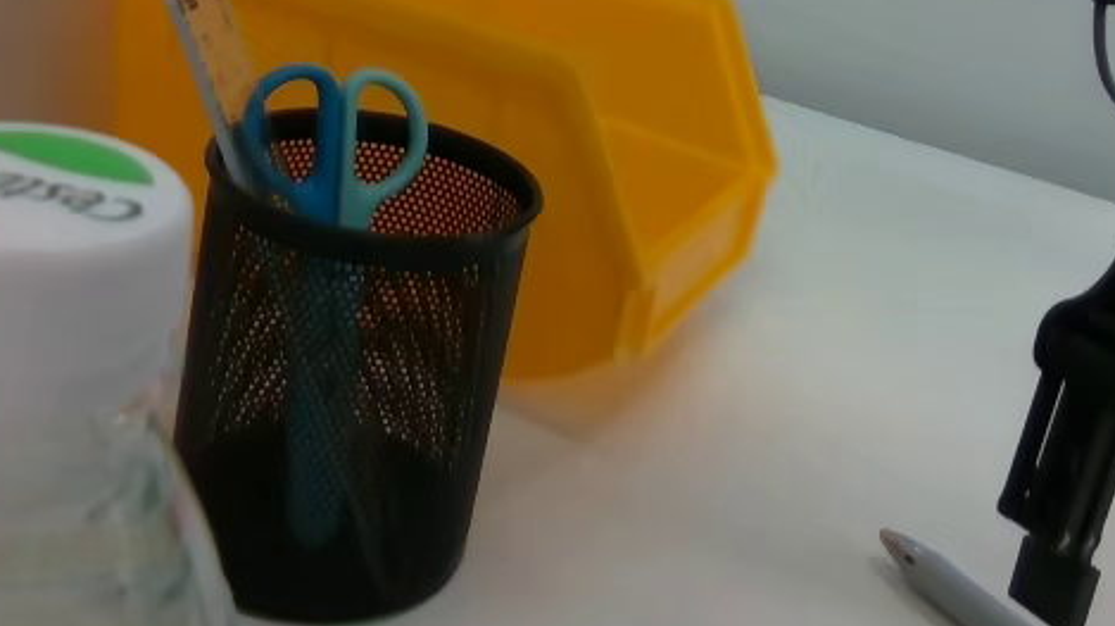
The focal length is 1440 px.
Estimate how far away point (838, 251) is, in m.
0.657
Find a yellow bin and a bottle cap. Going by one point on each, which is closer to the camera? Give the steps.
Yellow bin: at (564, 124), depth ≈ 43.4 cm
Bottle cap: at (1, 222), depth ≈ 13.4 cm
Comparison: 13.4 < 43.4
Answer: bottle cap
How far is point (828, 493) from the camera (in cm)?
45.7
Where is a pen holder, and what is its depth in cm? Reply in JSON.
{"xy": [348, 410], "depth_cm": 33.5}
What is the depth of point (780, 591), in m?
0.404
